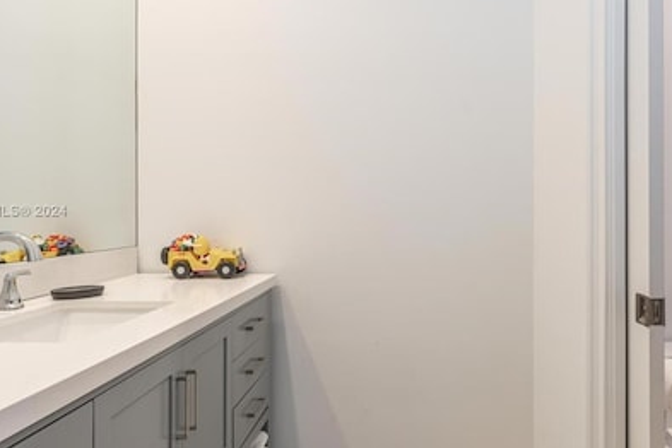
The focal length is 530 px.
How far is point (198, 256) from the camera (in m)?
1.87
